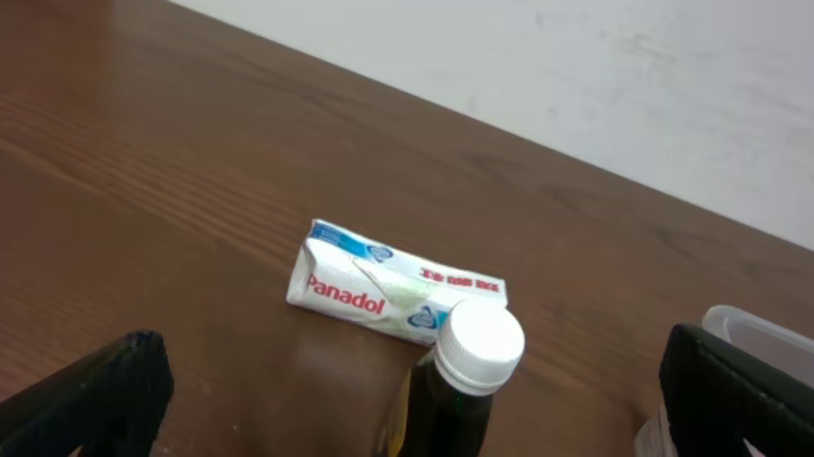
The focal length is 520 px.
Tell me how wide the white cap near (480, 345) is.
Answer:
1.1 inches
